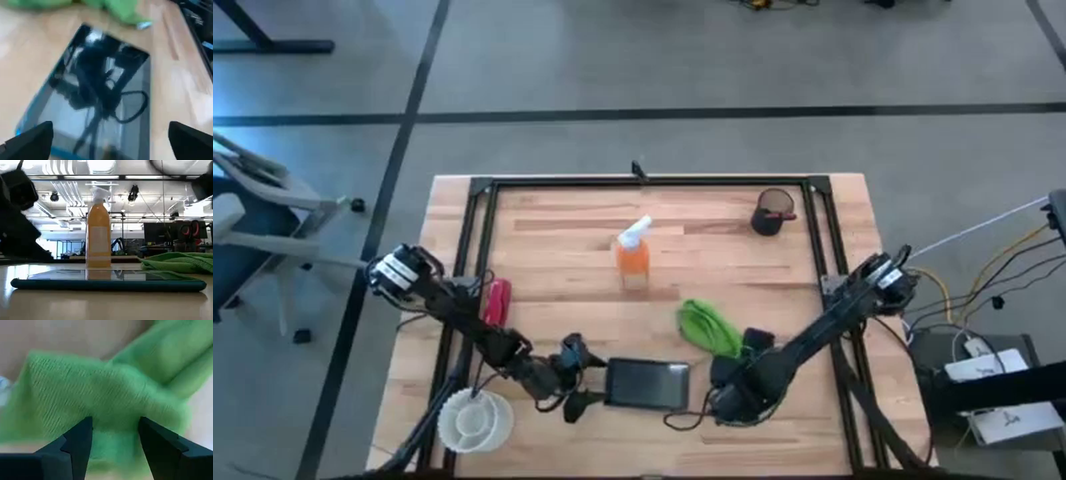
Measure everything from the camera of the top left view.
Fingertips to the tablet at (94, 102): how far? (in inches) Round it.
3 in
